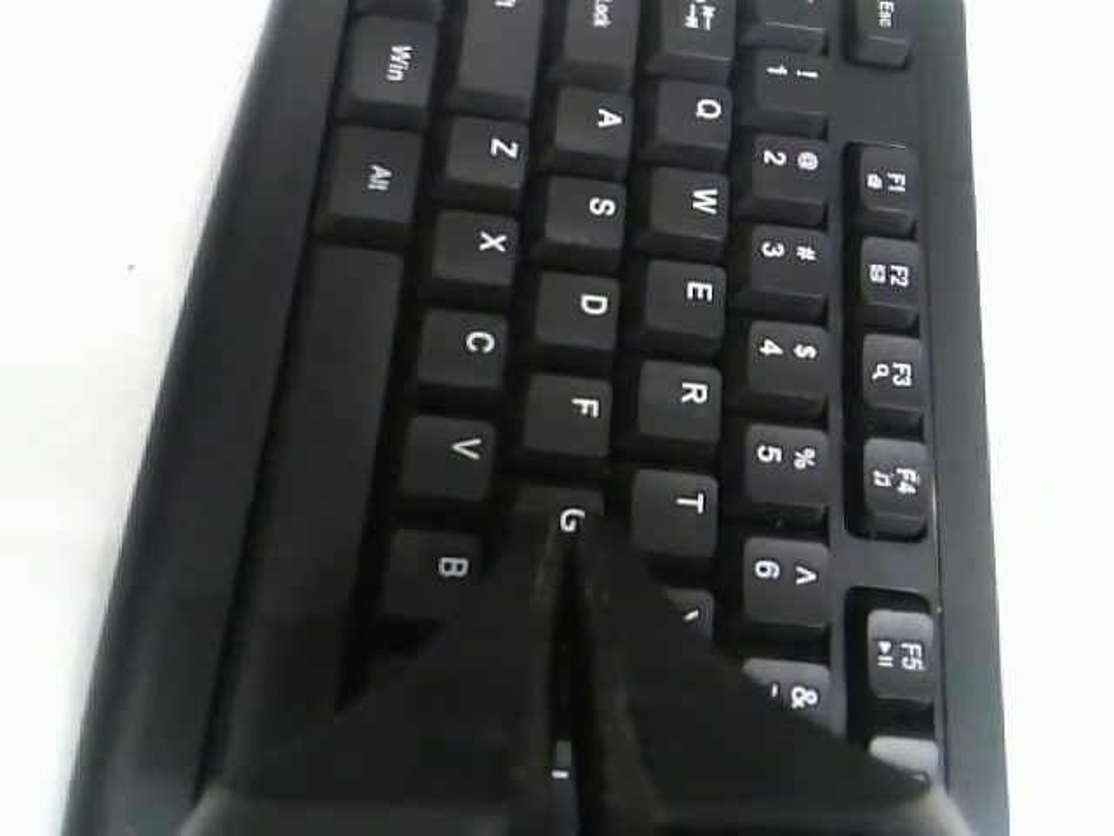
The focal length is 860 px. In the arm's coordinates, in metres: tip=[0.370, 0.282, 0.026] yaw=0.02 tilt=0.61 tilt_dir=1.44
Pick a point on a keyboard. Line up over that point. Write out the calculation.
Keyboard: pixel (559, 260)
Where the gripper would land: (553, 620)
Gap right in the image ≈ 0.000 m
Gap up in the image ≈ 0.062 m
Image right, in the arm's axes = (cos(yaw), sin(yaw)) = (cos(0.02), sin(0.02)) = (1.000, 0.020)
Image up, in the arm's axes = (-sin(yaw), cos(yaw)) = (-0.020, 1.000)
Move = gap right × image right + gap up × image up = 0.000 × (1.000, 0.020) + 0.062 × (-0.020, 1.000) = (-0.001, 0.062) m
New position = tip + move = (0.370, 0.282) + (-0.001, 0.062) = (0.369, 0.344) m
Distance to move = √((-0.001)² + 0.062²) = 0.062 m
Already lined up (within 0.02 m)? 0.062 ≥ 0.02, so no
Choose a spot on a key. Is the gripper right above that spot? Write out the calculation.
Key: pixel (369, 195)
Where the gripper would land: (553, 620)
Gap right in the image ≈ -0.034 m
Gap up in the image ≈ 0.073 m
Image right, in the arm's axes = (cos(yaw), sin(yaw)) = (cos(0.02), sin(0.02)) = (1.000, 0.020)
Image up, in the arm's axes = (-sin(yaw), cos(yaw)) = (-0.020, 1.000)
Move = gap right × image right + gap up × image up = -0.034 × (1.000, 0.020) + 0.073 × (-0.020, 1.000) = (-0.035, 0.072) m
New position = tip + move = (0.370, 0.282) + (-0.035, 0.072) = (0.335, 0.354) m
Distance to move = √((-0.035)² + 0.072²) = 0.080 m
Lined up (within 0.02 m)? 0.080 ≥ 0.02, so no
